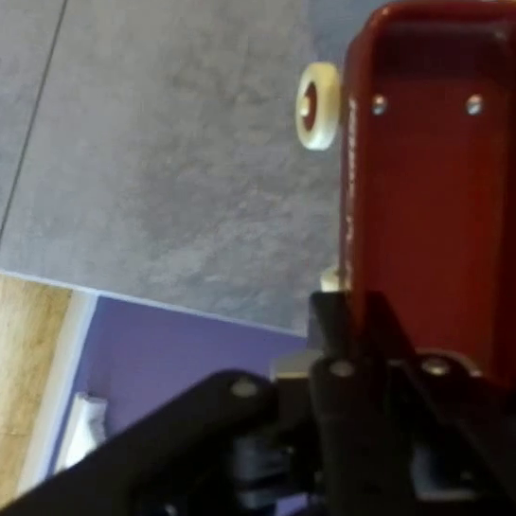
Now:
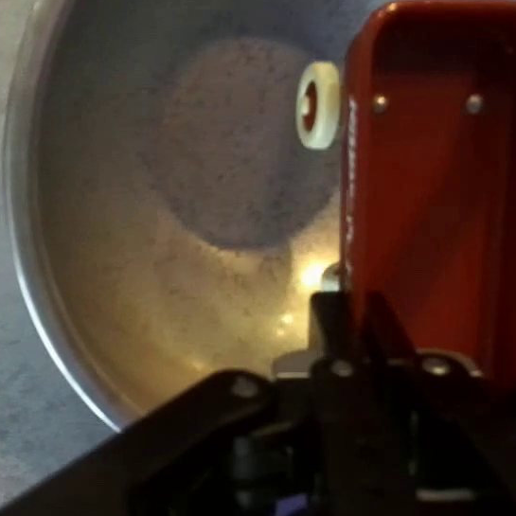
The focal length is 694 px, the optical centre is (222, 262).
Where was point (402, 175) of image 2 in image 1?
moved
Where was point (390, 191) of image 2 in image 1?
moved
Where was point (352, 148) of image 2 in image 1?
moved
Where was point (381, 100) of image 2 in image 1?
moved
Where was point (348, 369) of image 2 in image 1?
on the gripper
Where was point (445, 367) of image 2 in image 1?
on the gripper
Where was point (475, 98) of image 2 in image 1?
moved
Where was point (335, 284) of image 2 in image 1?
on the gripper
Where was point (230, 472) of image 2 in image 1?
on the gripper
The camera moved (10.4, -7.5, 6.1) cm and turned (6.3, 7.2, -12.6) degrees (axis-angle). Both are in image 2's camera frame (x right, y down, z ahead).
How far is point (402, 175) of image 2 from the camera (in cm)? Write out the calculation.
In image 1: it moved, so can't triangulate
Estimated depth ≈ 17.0 cm
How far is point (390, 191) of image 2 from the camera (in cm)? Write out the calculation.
In image 1: it moved, so can't triangulate
Estimated depth ≈ 17.1 cm
